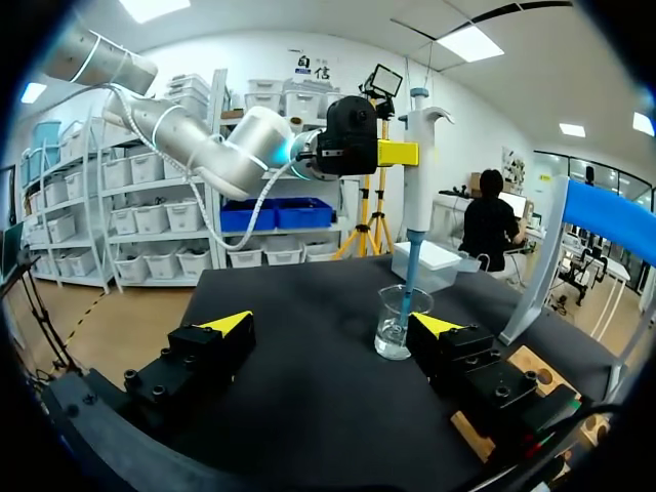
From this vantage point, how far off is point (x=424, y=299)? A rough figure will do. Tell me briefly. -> In this image, the depth of point (x=424, y=299) is roughly 24 centimeters.
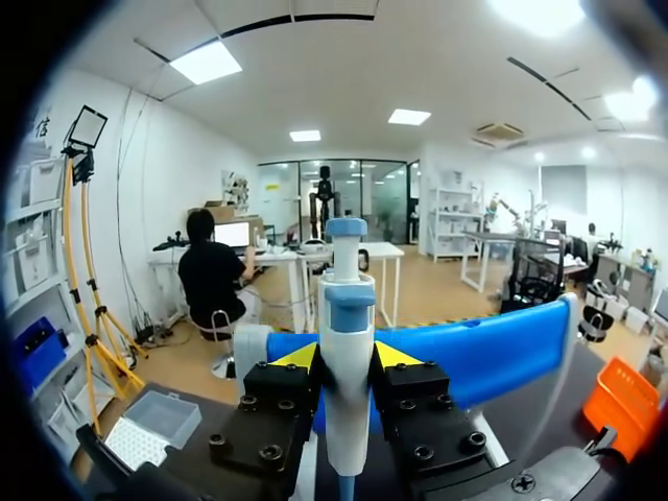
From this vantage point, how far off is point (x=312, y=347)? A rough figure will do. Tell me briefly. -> In this image, the depth of point (x=312, y=347) is roughly 11 centimeters.
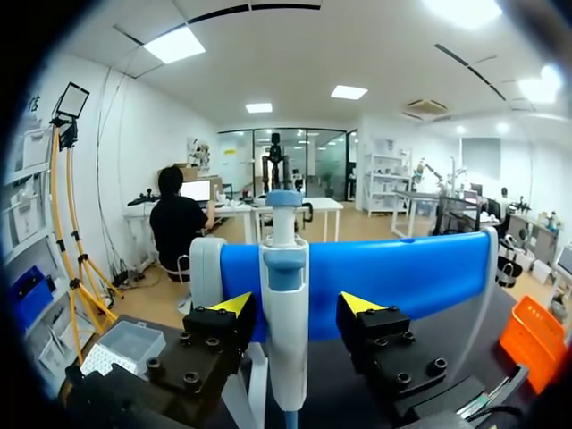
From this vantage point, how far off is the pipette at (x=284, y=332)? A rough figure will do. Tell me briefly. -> In this image, the depth of the pipette at (x=284, y=332) is roughly 9 centimeters.
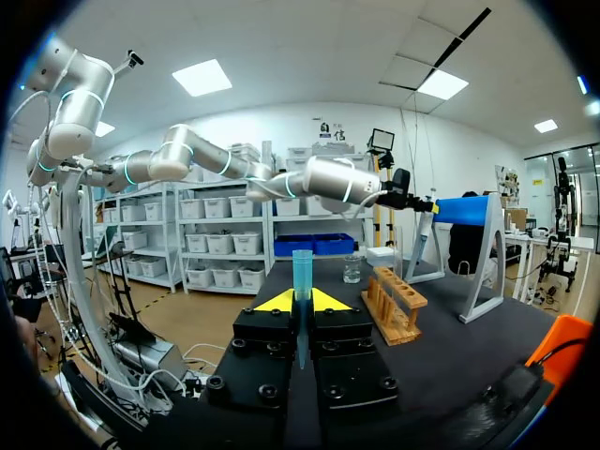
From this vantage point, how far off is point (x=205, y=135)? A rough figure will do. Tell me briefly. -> In this image, the depth of point (x=205, y=135) is roughly 261 centimeters.
